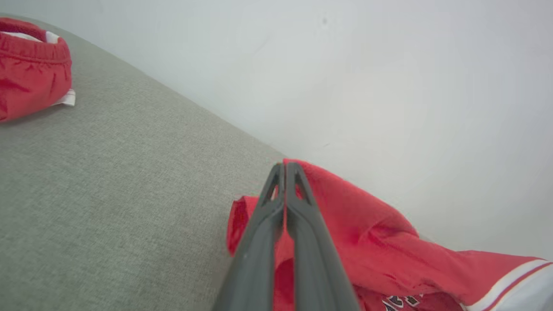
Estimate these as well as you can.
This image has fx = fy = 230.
<question>What's the 3D distance the surface at (41,56) to the surface at (205,279)?</question>
<answer>about 237 millimeters</answer>
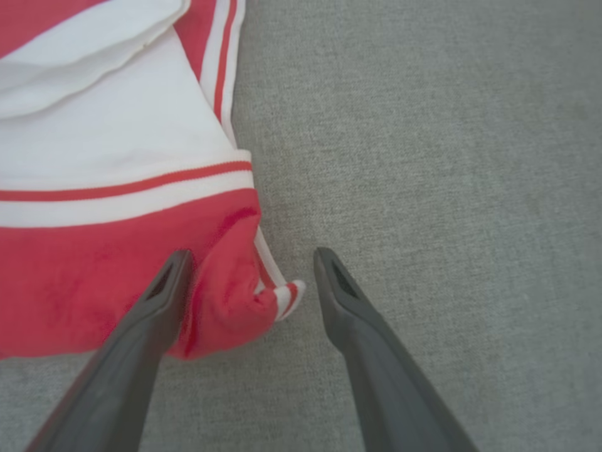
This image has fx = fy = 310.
<question>What's the 3D distance the surface at (414,66) to the surface at (360,36)?</question>
<answer>about 28 millimeters</answer>
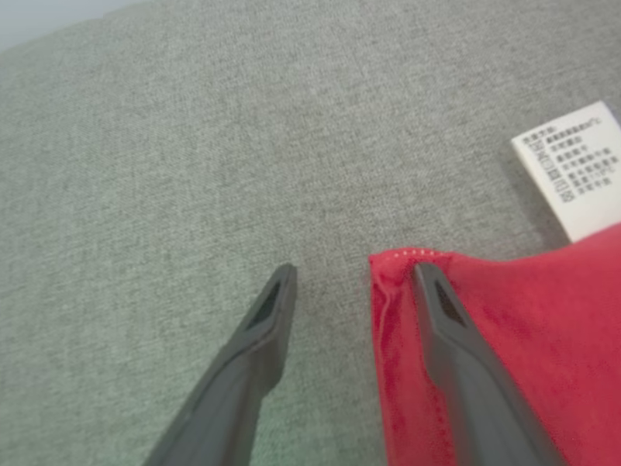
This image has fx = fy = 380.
<question>What's the 3D distance the surface at (332,136) to the surface at (600,331)?</question>
<answer>about 94 millimeters</answer>
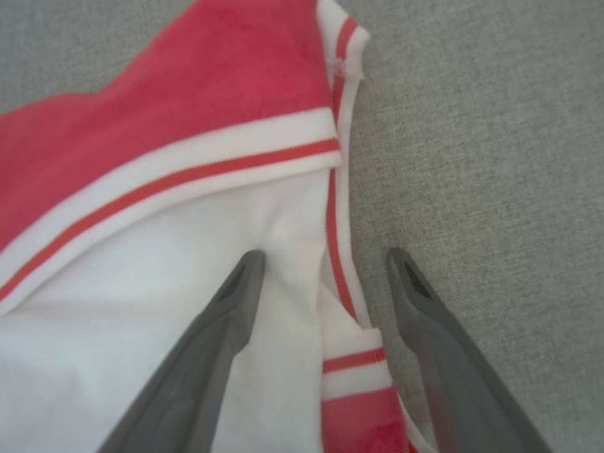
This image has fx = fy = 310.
<question>What's the 3D distance the surface at (5,51) to the surface at (542,31)?</question>
<answer>about 211 millimeters</answer>
